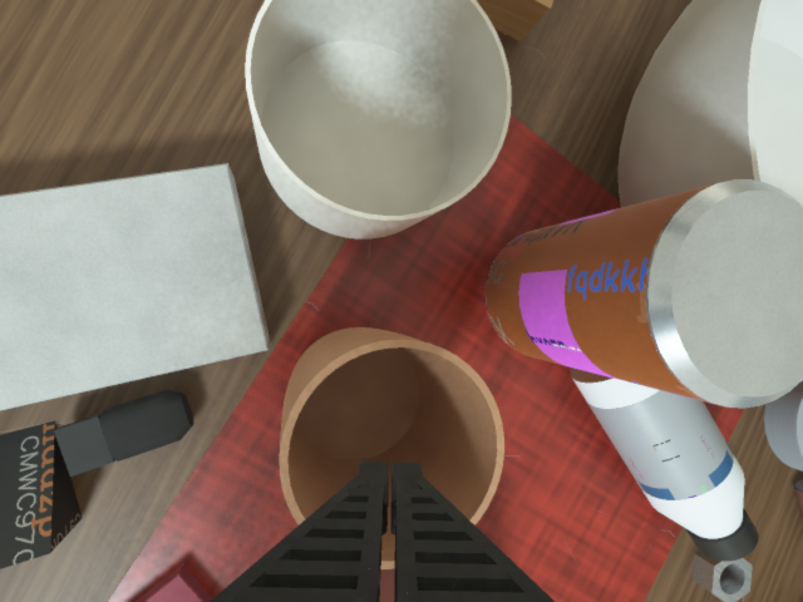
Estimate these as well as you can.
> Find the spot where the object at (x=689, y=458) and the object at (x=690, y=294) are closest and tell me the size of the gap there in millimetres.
About 6 mm
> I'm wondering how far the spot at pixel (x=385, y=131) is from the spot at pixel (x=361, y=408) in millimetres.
About 132 mm
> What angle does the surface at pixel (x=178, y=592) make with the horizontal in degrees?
About 0 degrees
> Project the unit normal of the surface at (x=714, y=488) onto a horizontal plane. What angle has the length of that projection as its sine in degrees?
About 11 degrees
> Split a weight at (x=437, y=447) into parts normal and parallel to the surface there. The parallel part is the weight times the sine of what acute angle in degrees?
About 89 degrees
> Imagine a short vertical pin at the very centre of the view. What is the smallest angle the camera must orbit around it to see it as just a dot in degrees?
About 13 degrees
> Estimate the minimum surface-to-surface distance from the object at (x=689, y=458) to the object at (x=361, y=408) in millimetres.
About 70 mm
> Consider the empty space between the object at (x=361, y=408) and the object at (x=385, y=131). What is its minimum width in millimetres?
About 40 mm
